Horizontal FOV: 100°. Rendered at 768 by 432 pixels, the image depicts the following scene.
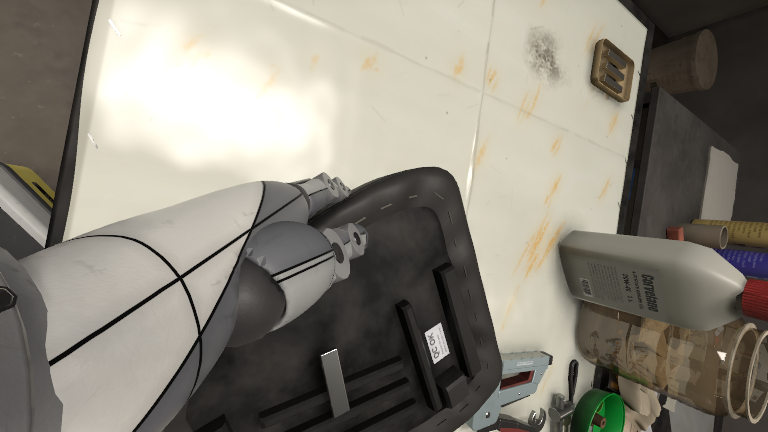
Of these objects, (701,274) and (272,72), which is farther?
(701,274)

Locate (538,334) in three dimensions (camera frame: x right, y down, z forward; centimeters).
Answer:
(24.6, 18.8, 51.9)

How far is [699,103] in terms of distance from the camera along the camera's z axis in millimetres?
2096

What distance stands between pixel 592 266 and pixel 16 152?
1203 mm

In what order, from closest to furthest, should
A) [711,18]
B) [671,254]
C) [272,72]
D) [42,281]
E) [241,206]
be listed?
[42,281] < [241,206] < [272,72] < [671,254] < [711,18]

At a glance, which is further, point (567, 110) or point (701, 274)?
point (567, 110)

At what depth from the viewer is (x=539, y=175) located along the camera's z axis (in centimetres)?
49.5

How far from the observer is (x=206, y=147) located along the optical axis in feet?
0.901

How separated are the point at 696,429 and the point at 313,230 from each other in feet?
4.376

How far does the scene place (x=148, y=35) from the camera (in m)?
0.251

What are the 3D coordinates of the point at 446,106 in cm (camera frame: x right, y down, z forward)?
(7.6, -13.4, 39.9)

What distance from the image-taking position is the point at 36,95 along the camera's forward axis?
0.759 meters

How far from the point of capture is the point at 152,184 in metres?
0.258

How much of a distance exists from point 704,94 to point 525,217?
2.551 meters

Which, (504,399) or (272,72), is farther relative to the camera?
(504,399)

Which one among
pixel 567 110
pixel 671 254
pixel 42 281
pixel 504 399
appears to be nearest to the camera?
pixel 42 281

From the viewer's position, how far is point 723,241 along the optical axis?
844 millimetres

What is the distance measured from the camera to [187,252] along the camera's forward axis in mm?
67

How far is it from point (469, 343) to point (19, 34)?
113.5cm

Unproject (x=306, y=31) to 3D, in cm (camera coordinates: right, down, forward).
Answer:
(-7.4, -17.5, 31.0)

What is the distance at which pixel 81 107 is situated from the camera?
0.234 meters

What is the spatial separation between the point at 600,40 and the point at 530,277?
407 mm

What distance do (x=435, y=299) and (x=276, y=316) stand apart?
19.7 centimetres
